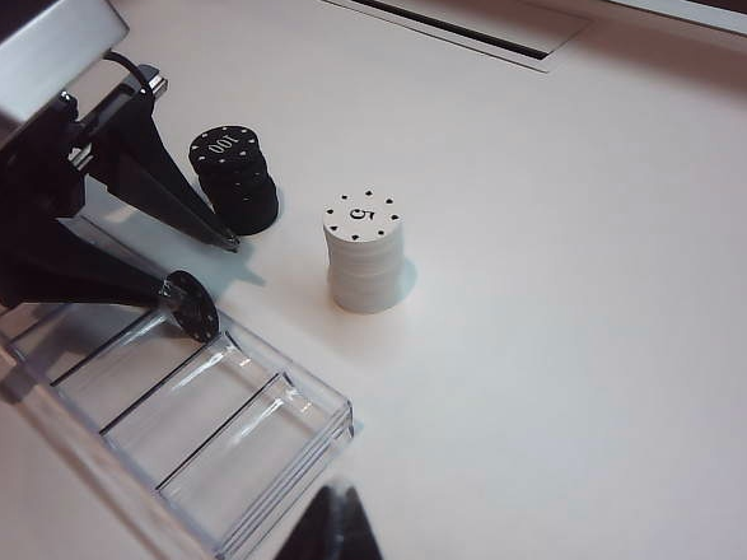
the black chip seen at <192, 307> sideways distance from gripper	left 91 millimetres
the black chip seen at <192, 307> depth along approach from fingertips	165 millimetres
